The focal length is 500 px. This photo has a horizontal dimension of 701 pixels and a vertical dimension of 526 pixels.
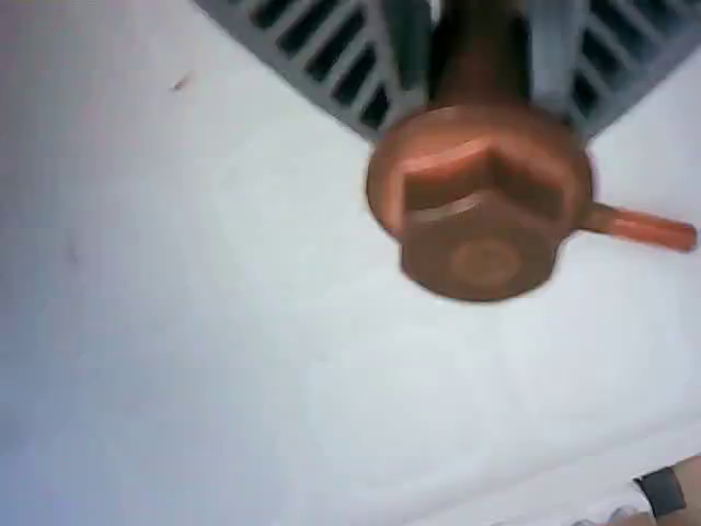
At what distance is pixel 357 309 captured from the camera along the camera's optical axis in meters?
0.324

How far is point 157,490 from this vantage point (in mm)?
303

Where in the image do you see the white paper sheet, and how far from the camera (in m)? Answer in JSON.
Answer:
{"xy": [165, 329], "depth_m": 0.322}

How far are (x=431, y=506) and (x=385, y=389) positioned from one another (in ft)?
0.237

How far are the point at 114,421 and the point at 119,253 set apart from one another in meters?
0.107

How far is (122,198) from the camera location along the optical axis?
339mm

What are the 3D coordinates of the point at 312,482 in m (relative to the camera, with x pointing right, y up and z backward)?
(-0.016, -0.137, -0.303)

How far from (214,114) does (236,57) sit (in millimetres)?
45

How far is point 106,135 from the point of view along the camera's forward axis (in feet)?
1.141

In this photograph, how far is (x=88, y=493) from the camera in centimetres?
30.3

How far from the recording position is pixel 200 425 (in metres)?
0.311

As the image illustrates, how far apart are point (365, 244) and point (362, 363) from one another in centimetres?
7.7

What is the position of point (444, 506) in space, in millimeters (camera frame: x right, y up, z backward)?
(63, -149, -299)

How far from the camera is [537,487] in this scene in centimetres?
30.1

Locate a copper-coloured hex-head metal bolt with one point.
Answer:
(477,204)

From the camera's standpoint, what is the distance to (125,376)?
1.038 ft
